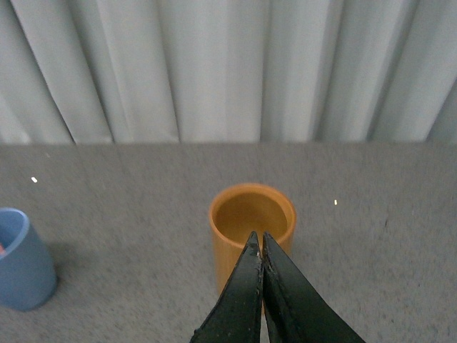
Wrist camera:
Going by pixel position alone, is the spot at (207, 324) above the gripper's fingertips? no
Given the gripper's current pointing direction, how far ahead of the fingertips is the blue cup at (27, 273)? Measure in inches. 5.0
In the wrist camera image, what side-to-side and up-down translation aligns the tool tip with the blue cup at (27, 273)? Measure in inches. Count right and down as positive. [-8.6, 6.6]
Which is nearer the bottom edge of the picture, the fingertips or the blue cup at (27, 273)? the blue cup at (27, 273)
